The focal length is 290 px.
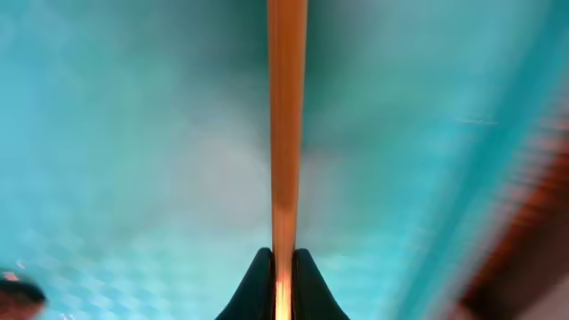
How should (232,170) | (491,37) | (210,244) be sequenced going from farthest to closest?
(210,244) > (232,170) > (491,37)

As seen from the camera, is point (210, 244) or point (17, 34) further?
point (210, 244)

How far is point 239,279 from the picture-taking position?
15.4 cm

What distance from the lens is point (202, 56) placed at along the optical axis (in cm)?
9.1

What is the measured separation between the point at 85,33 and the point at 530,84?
14.3cm

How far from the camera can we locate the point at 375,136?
0.107 meters

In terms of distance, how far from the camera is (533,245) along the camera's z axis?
13.5 cm

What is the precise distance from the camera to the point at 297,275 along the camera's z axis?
0.073 m

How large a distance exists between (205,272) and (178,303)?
36mm

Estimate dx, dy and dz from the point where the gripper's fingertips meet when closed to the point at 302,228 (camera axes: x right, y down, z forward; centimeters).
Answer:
(1.0, -0.3, 3.8)

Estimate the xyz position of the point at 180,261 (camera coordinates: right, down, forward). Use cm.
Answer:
(-5.1, 5.3, 14.6)

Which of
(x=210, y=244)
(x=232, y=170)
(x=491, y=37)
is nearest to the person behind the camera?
(x=491, y=37)

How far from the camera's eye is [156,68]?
9.3 cm

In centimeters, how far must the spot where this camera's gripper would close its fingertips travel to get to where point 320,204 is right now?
3.8

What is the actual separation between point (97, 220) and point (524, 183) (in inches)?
7.28

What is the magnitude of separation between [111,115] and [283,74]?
63 mm

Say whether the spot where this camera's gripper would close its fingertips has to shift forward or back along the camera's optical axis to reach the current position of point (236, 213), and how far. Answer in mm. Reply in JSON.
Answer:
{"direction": "forward", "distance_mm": 34}

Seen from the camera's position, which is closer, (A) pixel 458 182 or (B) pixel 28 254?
(A) pixel 458 182

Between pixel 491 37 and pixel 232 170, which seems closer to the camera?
pixel 491 37

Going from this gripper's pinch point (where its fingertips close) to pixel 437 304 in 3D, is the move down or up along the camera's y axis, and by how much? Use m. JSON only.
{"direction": "down", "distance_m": 0.049}

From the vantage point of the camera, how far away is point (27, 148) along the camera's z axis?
111 mm

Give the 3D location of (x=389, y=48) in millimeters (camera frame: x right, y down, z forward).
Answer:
(34, -34, 90)

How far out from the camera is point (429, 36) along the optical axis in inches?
3.44

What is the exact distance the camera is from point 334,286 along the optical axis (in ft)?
0.515

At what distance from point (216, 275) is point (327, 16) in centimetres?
13.3

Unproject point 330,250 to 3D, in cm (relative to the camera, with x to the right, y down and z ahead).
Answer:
(2.4, 4.5, 14.1)

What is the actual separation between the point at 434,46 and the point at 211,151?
8.4 centimetres
